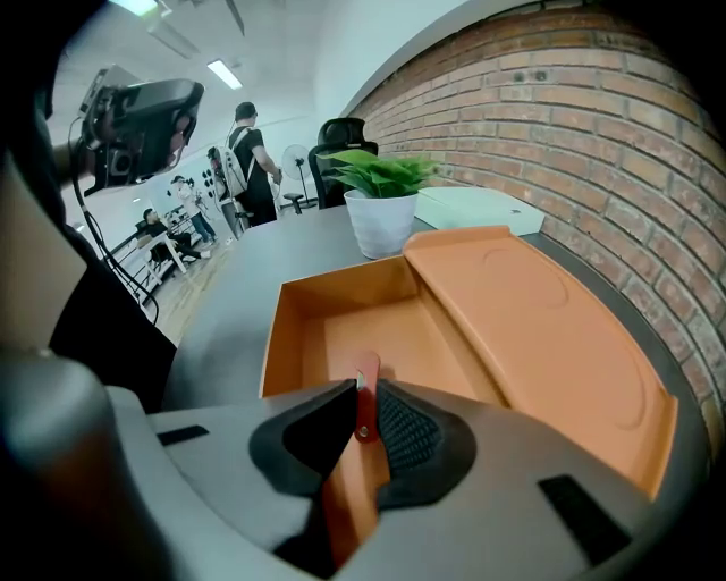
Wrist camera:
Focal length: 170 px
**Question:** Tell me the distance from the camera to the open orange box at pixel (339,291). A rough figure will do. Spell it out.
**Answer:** Seventeen centimetres

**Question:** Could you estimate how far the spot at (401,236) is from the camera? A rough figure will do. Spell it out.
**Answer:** Twenty-four centimetres

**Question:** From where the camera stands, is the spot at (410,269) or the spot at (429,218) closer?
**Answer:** The spot at (410,269)

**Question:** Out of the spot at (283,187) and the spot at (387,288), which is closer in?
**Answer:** The spot at (387,288)

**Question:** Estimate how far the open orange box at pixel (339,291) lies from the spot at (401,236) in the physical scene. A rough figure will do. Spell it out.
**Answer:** Fourteen centimetres

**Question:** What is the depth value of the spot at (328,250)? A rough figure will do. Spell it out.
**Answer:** Thirty-two centimetres

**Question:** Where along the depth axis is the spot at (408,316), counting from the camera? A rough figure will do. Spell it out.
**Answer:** Eighteen centimetres

